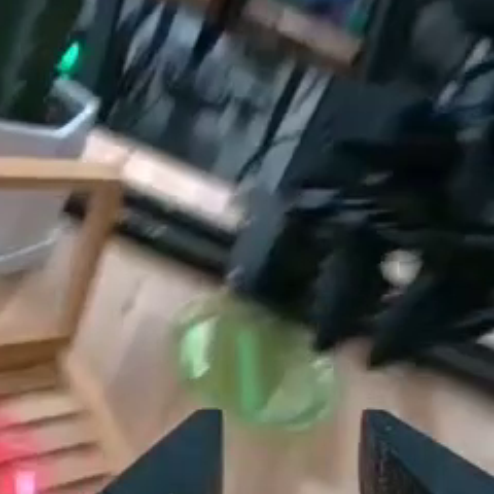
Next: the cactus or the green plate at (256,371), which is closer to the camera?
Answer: cactus
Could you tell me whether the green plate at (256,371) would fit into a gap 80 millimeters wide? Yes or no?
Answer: no
